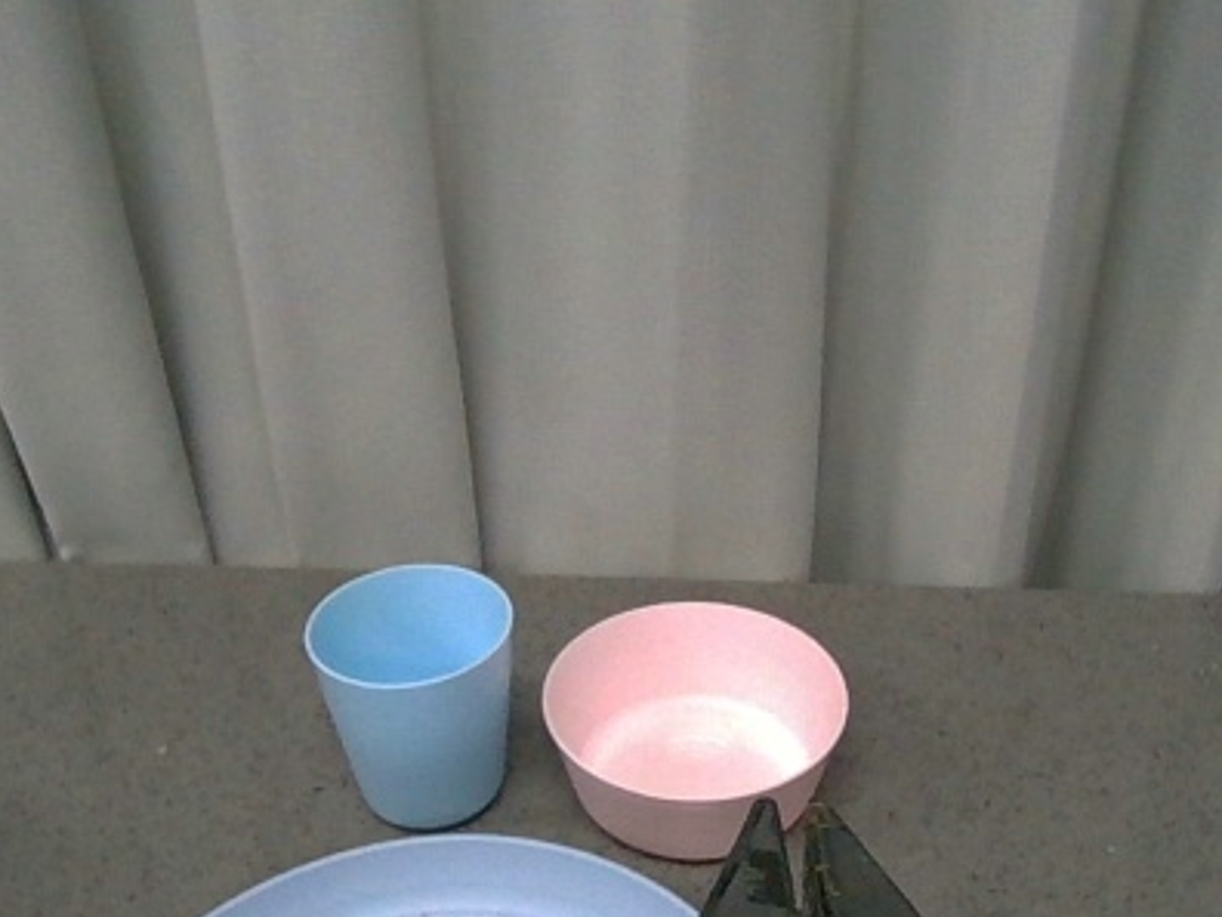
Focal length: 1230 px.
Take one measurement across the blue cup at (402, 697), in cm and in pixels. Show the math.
Physical size ≈ 6.6 cm
Endpoints: (325, 697), (507, 697)
Size in the image = 507 - 325 = 182 px
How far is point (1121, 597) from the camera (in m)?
0.625
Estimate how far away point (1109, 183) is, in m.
0.557
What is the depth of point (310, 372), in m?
0.574
